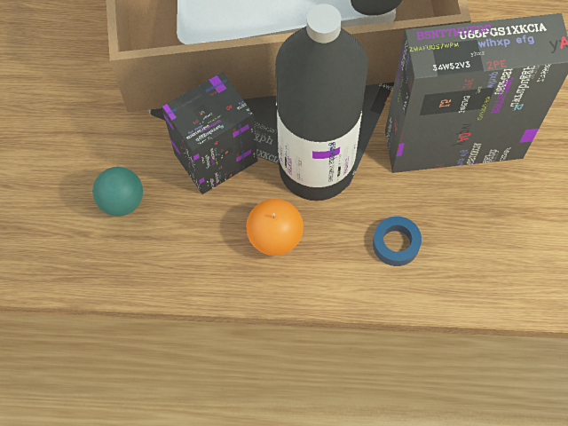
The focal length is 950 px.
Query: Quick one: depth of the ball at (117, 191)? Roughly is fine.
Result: About 105 cm.
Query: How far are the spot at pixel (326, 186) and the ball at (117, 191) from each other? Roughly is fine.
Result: About 23 cm.
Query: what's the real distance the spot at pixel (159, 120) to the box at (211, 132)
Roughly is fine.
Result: About 16 cm.
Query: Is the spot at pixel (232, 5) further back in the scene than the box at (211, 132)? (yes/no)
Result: Yes.
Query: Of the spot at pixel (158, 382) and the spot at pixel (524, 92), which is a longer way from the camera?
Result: The spot at pixel (158, 382).
